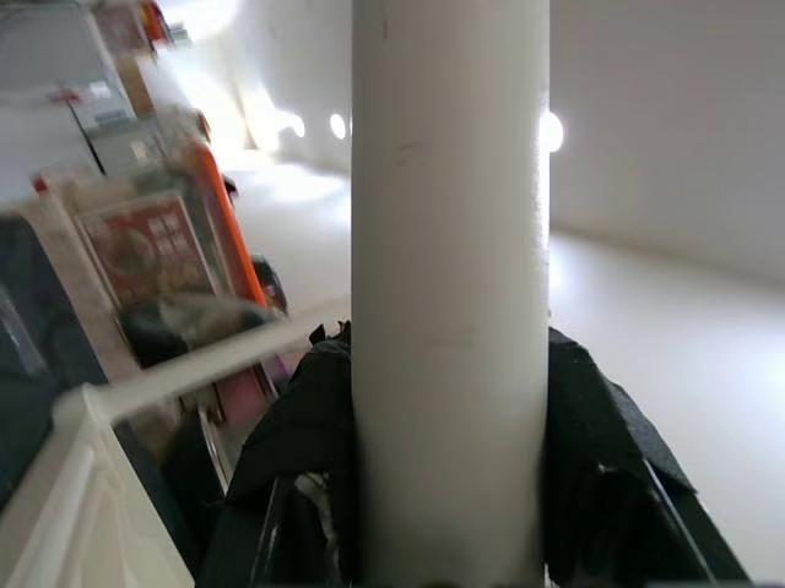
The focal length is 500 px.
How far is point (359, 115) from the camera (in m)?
0.069
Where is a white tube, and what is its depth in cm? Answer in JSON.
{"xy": [450, 184], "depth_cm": 6.2}
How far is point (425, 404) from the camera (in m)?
0.063
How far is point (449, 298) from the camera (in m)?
0.062
